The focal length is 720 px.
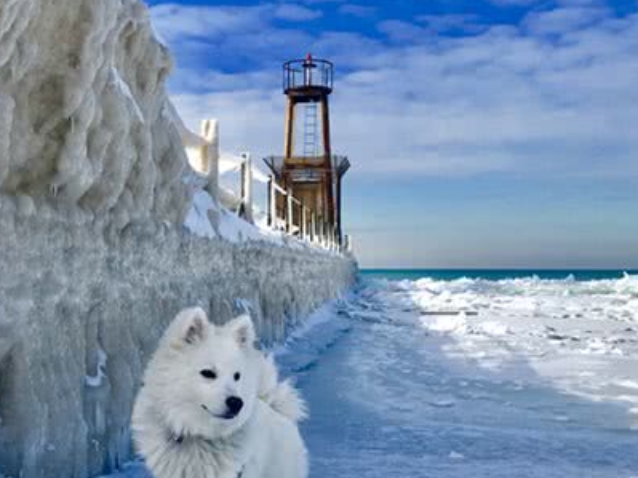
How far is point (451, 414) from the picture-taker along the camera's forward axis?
32.6 ft

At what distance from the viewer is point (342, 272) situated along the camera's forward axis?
4014 centimetres

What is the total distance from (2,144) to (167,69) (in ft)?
13.9

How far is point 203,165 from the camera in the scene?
45.4ft

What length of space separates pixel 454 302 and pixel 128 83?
96.8 feet

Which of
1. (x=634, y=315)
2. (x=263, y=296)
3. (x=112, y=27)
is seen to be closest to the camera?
(x=112, y=27)

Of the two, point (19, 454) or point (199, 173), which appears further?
point (199, 173)

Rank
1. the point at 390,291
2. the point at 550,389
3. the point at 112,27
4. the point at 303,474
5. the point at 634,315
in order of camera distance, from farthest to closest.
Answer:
1. the point at 390,291
2. the point at 634,315
3. the point at 550,389
4. the point at 112,27
5. the point at 303,474

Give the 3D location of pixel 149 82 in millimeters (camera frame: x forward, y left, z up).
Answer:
(9019, 2169, 2005)

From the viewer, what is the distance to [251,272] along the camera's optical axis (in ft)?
52.6

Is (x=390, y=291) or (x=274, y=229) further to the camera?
(x=390, y=291)

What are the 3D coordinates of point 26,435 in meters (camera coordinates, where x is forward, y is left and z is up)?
(5.57, 2.32, -1.56)

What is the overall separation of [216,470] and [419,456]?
5.13 meters

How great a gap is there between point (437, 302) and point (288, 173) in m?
11.3

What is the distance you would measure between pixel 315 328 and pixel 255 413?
1873 cm

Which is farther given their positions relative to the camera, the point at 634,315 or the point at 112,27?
the point at 634,315

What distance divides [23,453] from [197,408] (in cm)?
310

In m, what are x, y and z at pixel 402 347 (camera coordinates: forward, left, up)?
(18.14, -2.07, -2.73)

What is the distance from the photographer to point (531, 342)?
19.1m

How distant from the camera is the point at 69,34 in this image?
6.37m

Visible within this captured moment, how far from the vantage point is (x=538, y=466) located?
7432mm

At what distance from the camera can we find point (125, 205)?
800cm

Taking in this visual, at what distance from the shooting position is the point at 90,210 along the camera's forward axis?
7.21 meters
